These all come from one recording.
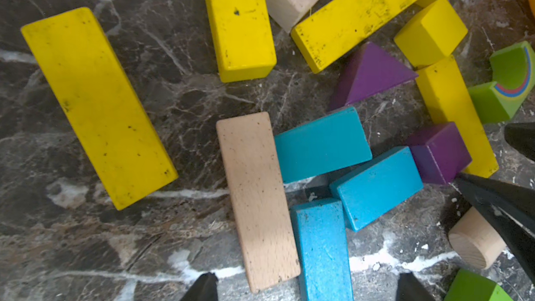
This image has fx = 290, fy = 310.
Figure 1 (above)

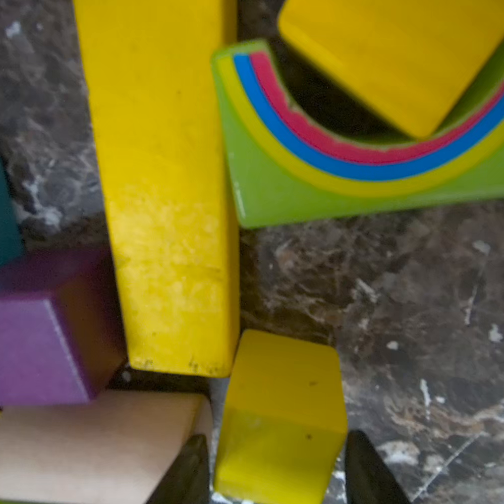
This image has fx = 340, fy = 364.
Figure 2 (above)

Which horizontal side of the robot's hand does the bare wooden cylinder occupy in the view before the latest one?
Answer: right
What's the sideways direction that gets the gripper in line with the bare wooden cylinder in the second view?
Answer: left
